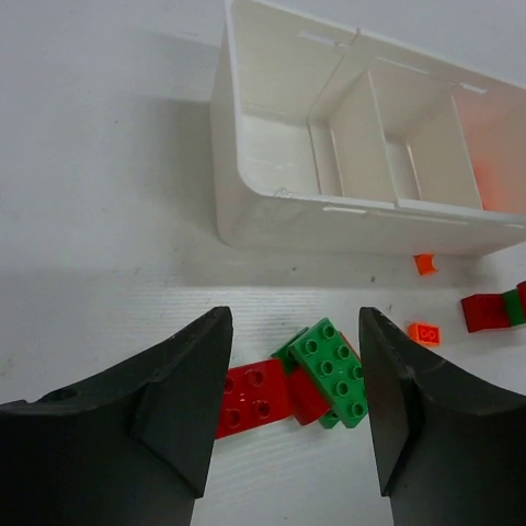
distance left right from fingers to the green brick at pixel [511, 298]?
Right by 17.5 centimetres
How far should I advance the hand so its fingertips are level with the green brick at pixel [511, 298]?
13.3 centimetres
